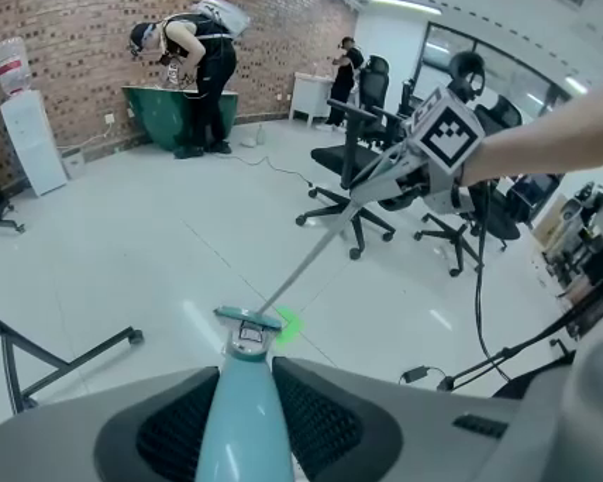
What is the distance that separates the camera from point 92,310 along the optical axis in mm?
552

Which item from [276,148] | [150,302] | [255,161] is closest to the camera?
[150,302]

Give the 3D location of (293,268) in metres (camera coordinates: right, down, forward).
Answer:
(-0.036, 0.134, 1.038)

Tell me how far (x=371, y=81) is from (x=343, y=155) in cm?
140.5

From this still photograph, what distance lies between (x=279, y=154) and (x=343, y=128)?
2.02m

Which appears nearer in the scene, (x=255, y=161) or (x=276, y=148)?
(x=255, y=161)

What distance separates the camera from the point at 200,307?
744 millimetres

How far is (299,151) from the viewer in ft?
7.52

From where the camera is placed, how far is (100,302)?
1.940ft

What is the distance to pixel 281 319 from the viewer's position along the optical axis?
0.81 meters

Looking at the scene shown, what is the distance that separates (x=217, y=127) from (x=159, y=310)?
5.706 ft

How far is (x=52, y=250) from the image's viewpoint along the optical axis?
25.04 inches

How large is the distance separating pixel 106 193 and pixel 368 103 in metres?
2.45

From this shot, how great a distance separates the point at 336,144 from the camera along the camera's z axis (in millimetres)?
2836

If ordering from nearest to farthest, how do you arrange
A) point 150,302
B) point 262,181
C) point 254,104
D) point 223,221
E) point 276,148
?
point 150,302, point 223,221, point 262,181, point 276,148, point 254,104

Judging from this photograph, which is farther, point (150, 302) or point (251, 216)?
point (251, 216)

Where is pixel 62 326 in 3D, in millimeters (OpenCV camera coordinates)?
(-927, 335, 450)

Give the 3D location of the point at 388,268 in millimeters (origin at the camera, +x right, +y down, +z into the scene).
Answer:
(510, 153, 1245)

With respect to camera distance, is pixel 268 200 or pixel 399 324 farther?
pixel 268 200

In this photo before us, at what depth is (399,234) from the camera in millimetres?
1553

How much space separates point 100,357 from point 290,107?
399.5 centimetres

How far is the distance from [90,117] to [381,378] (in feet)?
8.99

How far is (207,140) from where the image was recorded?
170.9 centimetres
